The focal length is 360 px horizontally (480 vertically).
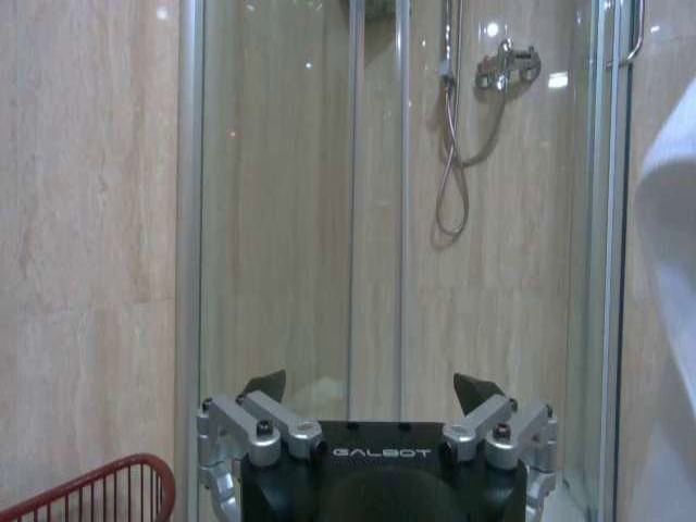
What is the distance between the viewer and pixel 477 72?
1260mm

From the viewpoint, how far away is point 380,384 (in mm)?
588

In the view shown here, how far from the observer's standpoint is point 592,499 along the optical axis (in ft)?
2.631

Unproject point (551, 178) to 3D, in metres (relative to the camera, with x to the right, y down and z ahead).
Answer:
(0.650, -0.200, 1.160)

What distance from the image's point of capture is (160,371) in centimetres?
67.1

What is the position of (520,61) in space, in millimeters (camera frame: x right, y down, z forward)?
(566, -504, 1202)

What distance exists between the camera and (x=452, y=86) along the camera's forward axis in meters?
1.291

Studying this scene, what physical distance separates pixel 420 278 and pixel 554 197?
0.480 m

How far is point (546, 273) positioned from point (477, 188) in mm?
307

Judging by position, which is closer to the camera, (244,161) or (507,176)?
(244,161)

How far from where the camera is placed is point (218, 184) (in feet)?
2.379

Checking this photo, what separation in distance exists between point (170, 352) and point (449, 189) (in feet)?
3.206

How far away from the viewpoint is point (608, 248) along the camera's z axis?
2.503 feet

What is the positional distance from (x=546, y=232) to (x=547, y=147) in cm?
21.0

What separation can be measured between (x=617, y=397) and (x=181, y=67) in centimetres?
104.9

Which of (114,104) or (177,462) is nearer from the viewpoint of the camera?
(114,104)

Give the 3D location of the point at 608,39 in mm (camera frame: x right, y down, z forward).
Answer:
(574, -371, 800)

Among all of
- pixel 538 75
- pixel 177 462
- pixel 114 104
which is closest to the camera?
pixel 114 104

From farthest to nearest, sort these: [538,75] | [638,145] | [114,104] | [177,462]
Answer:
1. [538,75]
2. [638,145]
3. [177,462]
4. [114,104]

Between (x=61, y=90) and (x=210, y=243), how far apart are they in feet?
0.953

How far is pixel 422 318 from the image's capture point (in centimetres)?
129.8

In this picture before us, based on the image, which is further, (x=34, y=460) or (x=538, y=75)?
(x=538, y=75)

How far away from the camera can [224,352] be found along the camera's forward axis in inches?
27.77
